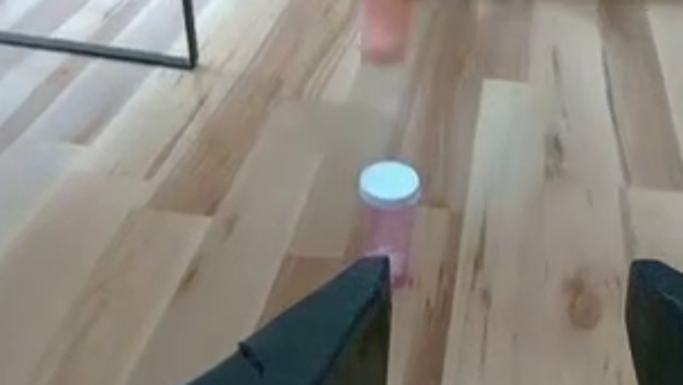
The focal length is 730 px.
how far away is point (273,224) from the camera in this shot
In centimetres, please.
40.0 centimetres

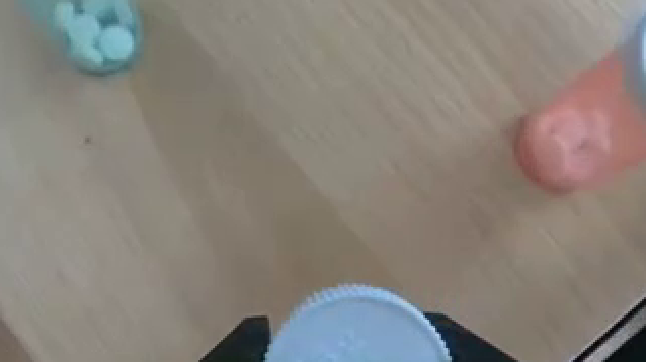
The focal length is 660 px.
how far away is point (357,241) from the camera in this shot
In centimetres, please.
16.6 centimetres

